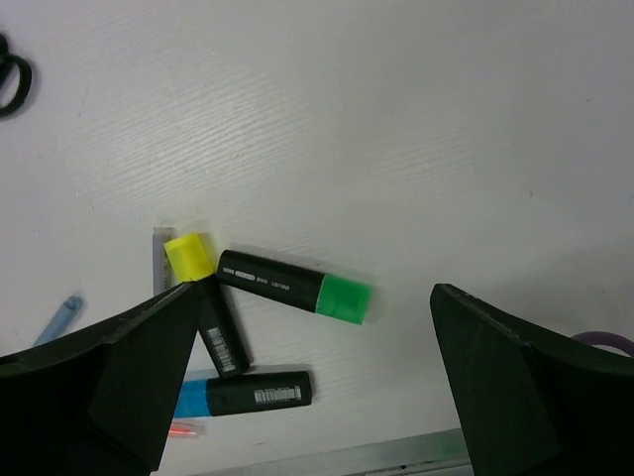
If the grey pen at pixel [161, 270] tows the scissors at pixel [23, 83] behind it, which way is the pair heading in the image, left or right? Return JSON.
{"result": "right"}
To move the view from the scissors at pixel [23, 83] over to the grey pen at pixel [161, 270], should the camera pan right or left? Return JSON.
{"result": "right"}
